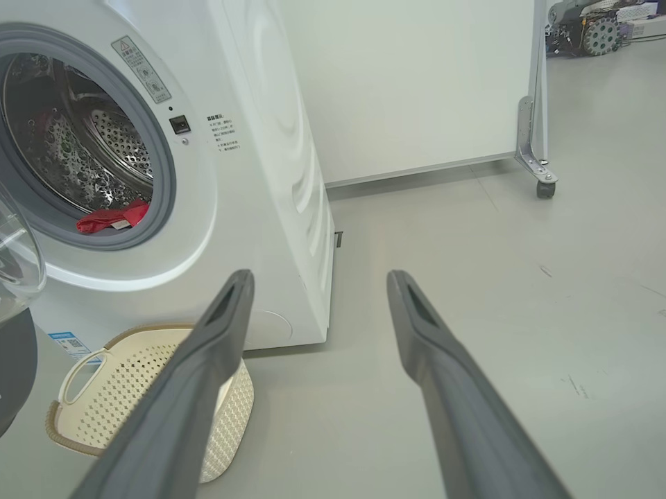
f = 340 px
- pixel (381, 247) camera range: 93.2 centimetres
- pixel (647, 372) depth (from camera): 52.4 centimetres
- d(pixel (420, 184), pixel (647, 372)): 79.4 centimetres
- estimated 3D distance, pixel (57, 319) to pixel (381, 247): 75.5 centimetres
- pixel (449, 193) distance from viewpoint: 109.0 centimetres
